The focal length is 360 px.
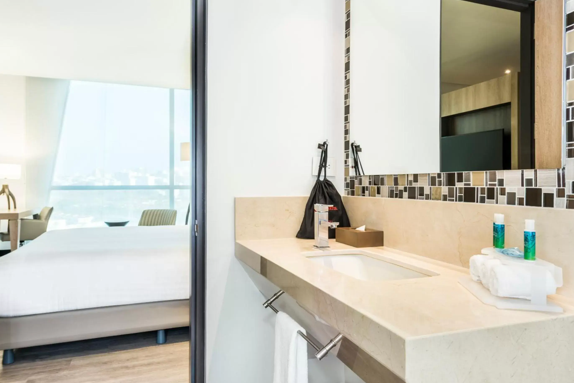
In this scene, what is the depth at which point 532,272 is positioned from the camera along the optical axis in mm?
744

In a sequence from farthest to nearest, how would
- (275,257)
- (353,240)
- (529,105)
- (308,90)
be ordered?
(308,90) → (353,240) → (275,257) → (529,105)

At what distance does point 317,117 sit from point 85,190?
112 centimetres

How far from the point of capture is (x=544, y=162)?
0.92m

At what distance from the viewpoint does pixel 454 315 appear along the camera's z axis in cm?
66

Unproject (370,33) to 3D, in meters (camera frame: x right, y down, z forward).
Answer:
(0.39, -0.73, 1.67)

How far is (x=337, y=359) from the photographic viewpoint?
1.78m

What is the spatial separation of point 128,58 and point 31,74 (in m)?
0.39

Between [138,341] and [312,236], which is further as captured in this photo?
[138,341]

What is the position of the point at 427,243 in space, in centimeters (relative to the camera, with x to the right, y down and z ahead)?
(50, 19, 128)

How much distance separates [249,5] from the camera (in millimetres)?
1666

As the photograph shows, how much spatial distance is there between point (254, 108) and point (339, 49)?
57cm

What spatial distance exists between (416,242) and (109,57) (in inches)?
60.5

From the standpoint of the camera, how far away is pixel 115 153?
1.62 m

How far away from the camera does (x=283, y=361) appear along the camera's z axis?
3.91 feet

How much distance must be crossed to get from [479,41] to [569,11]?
11.0 inches

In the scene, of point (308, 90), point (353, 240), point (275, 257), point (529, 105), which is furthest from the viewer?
point (308, 90)

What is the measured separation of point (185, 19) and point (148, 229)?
1004mm

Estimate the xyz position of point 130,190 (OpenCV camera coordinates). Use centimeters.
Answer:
(-71, 0, 164)

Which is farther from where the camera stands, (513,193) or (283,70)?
(283,70)

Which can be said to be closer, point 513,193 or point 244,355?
point 513,193

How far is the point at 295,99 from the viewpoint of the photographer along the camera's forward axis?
1747mm

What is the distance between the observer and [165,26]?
66.7 inches
